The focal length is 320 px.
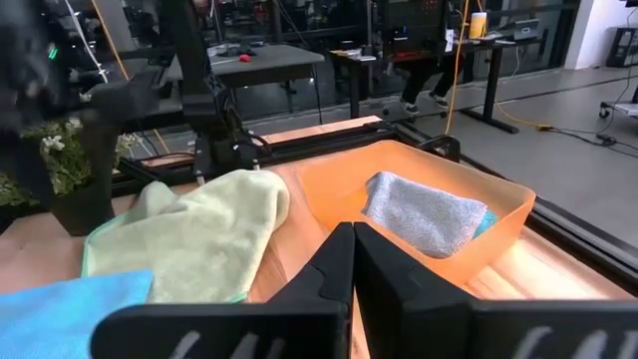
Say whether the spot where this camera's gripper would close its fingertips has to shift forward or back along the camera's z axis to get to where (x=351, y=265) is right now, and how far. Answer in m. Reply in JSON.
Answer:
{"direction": "back", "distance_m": 0.036}

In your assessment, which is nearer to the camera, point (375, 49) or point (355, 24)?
point (375, 49)

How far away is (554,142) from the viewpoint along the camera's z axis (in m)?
2.74

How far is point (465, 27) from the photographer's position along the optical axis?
104.17 inches

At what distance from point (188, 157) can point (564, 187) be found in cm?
236.3

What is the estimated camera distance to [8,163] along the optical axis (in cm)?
37.9

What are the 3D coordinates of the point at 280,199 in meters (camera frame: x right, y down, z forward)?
(-0.063, 0.028, 0.467)

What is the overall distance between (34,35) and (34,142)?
0.605ft

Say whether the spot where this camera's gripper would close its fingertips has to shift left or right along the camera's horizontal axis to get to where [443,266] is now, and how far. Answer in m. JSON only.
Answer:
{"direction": "right", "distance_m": 0.108}

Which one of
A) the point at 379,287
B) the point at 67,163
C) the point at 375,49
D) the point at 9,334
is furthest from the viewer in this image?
the point at 375,49

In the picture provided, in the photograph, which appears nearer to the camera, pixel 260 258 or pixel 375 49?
pixel 260 258

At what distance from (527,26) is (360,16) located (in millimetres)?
1662

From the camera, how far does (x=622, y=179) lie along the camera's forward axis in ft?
7.08

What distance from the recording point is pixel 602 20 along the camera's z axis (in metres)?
4.22

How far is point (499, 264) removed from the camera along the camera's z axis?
380mm

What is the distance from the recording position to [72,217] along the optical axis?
45.9 cm

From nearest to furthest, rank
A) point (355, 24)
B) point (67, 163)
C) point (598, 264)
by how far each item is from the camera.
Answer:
point (598, 264) → point (67, 163) → point (355, 24)

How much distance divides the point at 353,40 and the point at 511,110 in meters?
1.91

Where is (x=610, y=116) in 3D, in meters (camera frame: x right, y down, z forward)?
(2.810, -0.631, 3.138)

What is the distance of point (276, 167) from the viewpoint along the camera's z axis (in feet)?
2.16

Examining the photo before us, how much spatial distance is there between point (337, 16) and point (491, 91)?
180.4 centimetres

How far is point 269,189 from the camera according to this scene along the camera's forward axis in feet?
1.51

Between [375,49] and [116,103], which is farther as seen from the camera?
[375,49]

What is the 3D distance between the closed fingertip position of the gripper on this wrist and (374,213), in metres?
0.32

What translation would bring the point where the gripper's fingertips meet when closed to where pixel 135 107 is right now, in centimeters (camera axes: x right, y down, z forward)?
(-20.1, -9.2, 21.4)

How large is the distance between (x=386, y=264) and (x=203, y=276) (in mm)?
365

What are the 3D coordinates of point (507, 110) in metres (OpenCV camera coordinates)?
(2.014, -0.771, 3.521)
